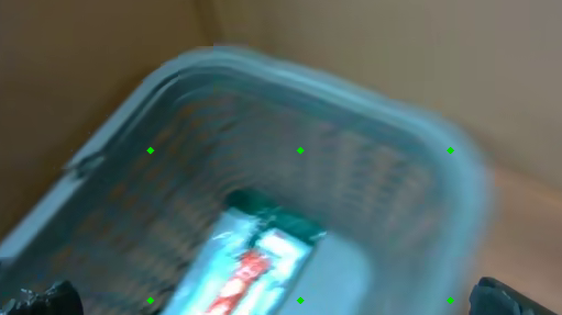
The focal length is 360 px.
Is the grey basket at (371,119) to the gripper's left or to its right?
Confirmed: right.

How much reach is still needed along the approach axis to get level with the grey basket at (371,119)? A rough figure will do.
205 mm from the fingertips.

